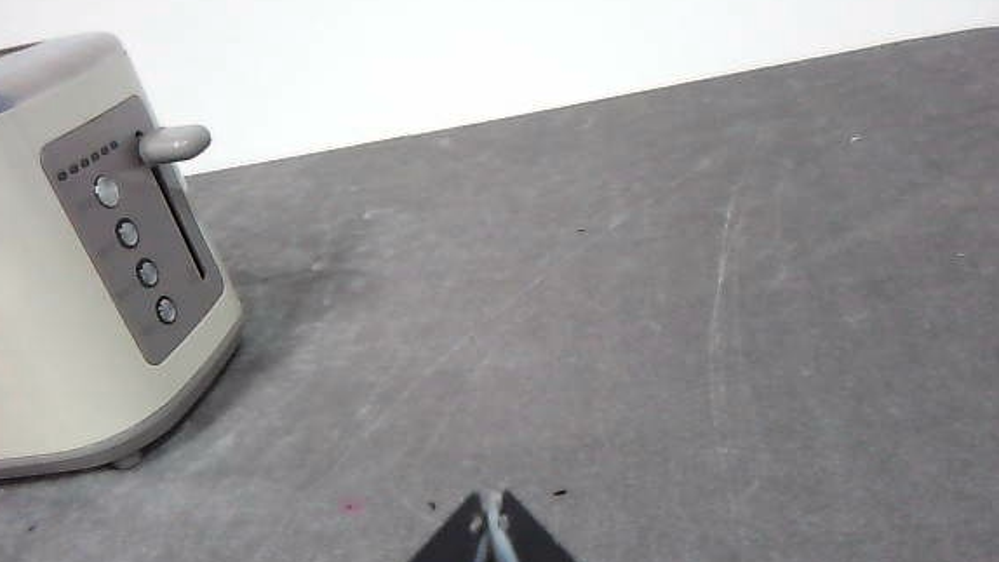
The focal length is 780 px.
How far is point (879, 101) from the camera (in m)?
0.57
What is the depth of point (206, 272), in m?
0.41
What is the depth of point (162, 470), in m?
0.38
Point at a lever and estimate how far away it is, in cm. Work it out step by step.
Location: (174, 141)
Edge pixels: (138, 148), (210, 140)
Apparent span = √((210 − 138)² + (148 − 140)²) = 72 px
Actual span ≈ 3.2 cm
Distance = focal length × actual span ÷ apparent span = 780 × 3.2 ÷ 72 = 34.7 cm
